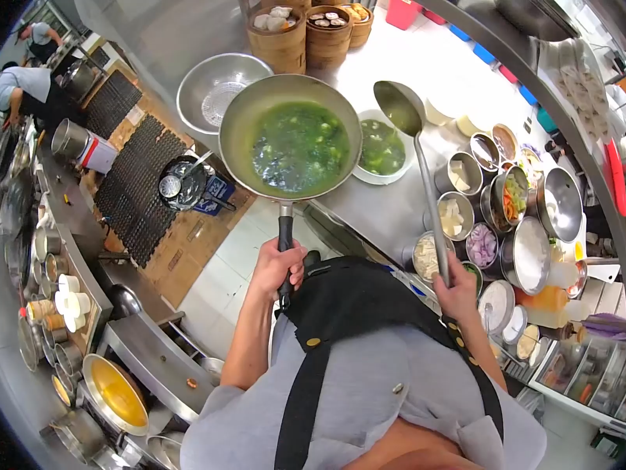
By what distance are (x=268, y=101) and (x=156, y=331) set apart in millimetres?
1033

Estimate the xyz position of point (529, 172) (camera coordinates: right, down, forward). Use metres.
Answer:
(0.744, -0.213, 0.561)

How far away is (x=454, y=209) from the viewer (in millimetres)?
569

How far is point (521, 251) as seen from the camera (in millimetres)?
479

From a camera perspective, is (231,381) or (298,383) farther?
(231,381)

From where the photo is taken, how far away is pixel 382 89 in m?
0.364

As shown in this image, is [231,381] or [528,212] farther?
[528,212]

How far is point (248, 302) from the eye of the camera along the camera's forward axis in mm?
365

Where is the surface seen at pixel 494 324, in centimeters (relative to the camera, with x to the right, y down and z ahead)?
(51.2, 26.1, 51.4)

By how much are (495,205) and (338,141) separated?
0.435 metres

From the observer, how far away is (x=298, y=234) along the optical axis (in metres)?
1.426

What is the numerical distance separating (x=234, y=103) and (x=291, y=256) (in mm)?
324

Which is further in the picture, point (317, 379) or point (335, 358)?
point (335, 358)

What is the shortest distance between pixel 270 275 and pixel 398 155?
0.437 metres

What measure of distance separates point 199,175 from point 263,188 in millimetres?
765

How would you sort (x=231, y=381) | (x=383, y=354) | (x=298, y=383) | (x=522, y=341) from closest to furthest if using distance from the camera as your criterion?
1. (x=298, y=383)
2. (x=383, y=354)
3. (x=231, y=381)
4. (x=522, y=341)

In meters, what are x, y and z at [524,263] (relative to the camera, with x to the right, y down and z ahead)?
(0.580, 0.083, 0.475)

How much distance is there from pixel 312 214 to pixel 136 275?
131.4 centimetres

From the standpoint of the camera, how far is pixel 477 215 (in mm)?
530

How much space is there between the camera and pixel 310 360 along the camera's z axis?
0.224m

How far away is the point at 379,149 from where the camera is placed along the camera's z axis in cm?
57.3

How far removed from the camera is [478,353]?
0.319 metres

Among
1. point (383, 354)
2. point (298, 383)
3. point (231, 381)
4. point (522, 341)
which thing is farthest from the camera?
point (522, 341)
